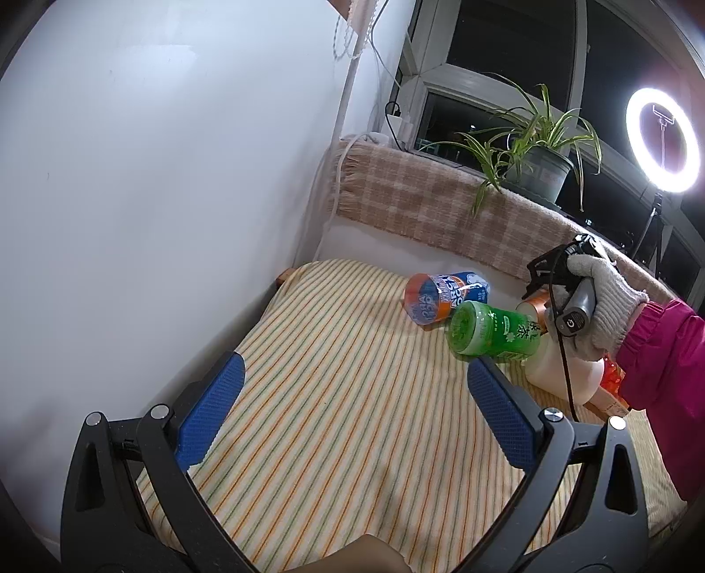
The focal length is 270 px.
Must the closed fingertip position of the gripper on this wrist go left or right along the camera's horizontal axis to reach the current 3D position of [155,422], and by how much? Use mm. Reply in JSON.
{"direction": "left", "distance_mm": 60}

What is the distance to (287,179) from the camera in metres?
0.33

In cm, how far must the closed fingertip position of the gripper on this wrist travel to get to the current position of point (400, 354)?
16.7

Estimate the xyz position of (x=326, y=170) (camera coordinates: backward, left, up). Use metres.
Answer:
(-0.417, 0.044, 0.176)

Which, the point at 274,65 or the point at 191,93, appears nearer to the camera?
the point at 191,93

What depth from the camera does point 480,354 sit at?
0.29 m

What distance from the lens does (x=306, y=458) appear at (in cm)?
16.2

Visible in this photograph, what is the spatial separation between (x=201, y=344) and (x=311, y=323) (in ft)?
0.43

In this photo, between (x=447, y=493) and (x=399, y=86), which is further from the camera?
(x=399, y=86)

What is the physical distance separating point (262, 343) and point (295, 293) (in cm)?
9.9

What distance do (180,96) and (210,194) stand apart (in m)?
0.10

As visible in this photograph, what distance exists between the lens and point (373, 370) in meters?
0.26

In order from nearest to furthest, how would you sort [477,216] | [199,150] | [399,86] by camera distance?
[199,150], [477,216], [399,86]

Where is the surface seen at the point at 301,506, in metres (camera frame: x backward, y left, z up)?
(-0.128, 0.034, -0.148)

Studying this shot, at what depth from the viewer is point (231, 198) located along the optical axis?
242 mm

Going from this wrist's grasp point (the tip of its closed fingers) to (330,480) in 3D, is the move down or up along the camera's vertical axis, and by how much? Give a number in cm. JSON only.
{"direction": "down", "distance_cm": 10.6}

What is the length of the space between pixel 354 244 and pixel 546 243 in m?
0.34

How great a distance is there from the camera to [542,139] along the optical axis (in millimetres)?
374

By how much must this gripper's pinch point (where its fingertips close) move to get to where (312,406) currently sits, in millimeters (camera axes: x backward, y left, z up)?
(-74, 33, -71)

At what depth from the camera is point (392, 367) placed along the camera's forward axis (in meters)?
0.26

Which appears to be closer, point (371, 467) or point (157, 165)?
point (157, 165)

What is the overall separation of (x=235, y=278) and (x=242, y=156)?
0.14m

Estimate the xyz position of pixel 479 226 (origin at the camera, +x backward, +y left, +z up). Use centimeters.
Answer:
(-39.5, -20.1, 8.3)

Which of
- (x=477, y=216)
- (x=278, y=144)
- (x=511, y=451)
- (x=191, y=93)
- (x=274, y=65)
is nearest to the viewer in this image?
(x=511, y=451)

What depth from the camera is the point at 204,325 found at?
0.866 ft

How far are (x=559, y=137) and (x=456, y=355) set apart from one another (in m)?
0.49

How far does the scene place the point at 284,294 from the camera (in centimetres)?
36.8
